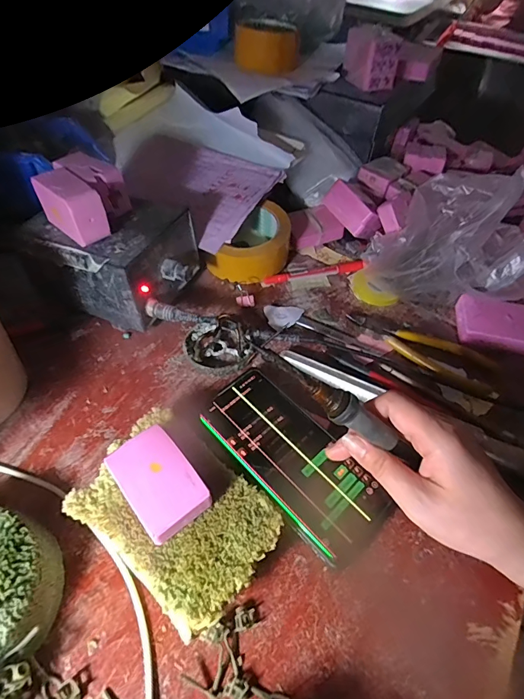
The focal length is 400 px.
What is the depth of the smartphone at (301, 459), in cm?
32.5
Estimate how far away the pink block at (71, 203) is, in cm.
36.7
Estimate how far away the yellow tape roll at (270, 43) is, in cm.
54.3
